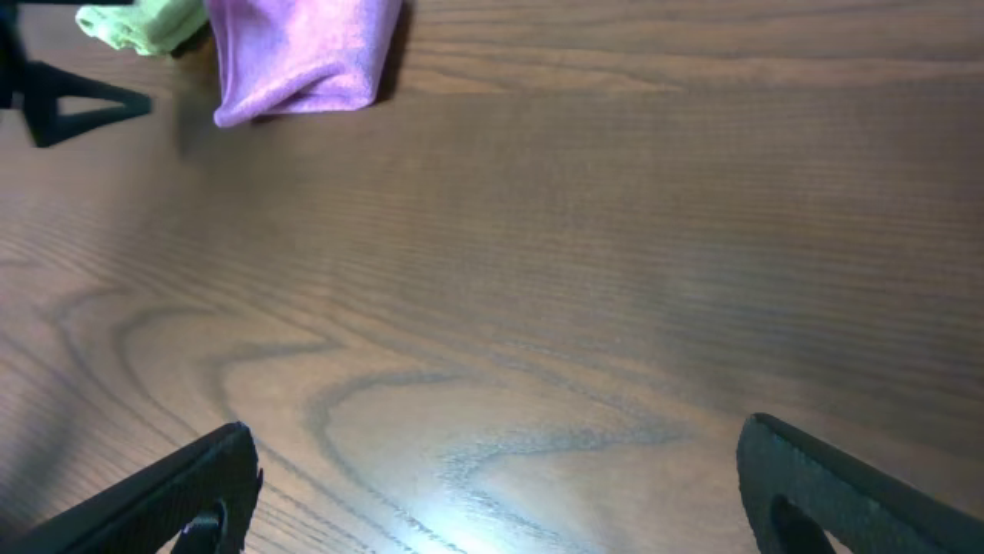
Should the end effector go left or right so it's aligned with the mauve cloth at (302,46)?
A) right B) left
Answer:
B
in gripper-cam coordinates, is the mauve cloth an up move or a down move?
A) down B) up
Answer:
B
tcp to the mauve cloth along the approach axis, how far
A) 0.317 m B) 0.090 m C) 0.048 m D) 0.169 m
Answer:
A
